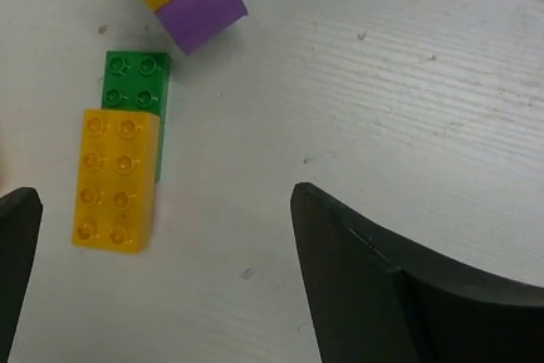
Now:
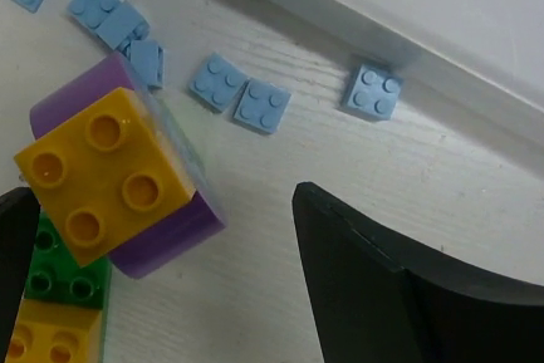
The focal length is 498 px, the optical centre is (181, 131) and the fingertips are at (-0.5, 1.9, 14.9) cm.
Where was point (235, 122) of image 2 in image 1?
out of view
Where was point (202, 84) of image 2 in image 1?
out of view
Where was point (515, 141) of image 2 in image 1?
out of view
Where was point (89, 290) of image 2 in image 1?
[150, 99]
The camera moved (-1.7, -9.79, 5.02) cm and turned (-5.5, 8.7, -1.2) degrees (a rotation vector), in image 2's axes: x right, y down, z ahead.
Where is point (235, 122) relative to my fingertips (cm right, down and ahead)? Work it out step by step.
In image 1: out of view, so can't triangulate
Estimated depth: about 18.9 cm
Right of the camera = (x - centre x) * depth / focal length = (235 - 181) * 18.9 / 498 = 2.0 cm
Down from the camera = (y - centre y) * depth / focal length = (122 - 131) * 18.9 / 498 = -0.3 cm
Offset = (right, down, depth) - fingertips = (2.0, -0.3, 18.9) - (-0.5, 1.9, 14.9) = (2.5, -2.2, 4.0) cm
Would closing now pinch that exact spot? no
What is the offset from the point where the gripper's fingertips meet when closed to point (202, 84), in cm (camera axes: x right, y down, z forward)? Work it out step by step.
In image 1: out of view, so can't triangulate
Estimated depth: about 18.0 cm
Right of the camera = (x - centre x) * depth / focal length = (202 - 181) * 18.0 / 498 = 0.8 cm
Down from the camera = (y - centre y) * depth / focal length = (84 - 131) * 18.0 / 498 = -1.7 cm
Offset = (right, down, depth) - fingertips = (0.8, -1.7, 18.0) - (-0.5, 1.9, 14.9) = (1.3, -3.6, 3.1) cm
Would closing now pinch that exact spot? no
